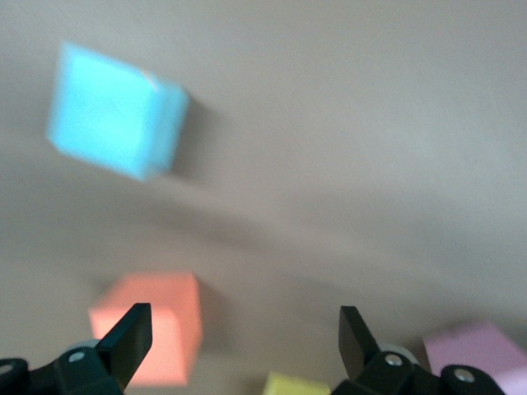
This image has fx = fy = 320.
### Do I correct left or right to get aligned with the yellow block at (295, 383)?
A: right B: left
A

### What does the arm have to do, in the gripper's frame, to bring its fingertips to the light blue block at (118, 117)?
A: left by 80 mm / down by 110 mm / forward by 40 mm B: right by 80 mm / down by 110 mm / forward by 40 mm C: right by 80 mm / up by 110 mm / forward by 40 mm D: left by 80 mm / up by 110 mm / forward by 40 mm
D

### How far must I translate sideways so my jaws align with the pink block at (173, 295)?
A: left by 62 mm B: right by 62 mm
A

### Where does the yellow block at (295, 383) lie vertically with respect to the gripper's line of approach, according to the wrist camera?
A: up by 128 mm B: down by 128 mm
B

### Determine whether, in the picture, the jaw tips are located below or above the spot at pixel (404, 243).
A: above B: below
B

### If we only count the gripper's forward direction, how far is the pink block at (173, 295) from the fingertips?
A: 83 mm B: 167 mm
A

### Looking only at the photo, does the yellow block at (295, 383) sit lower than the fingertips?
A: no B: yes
B

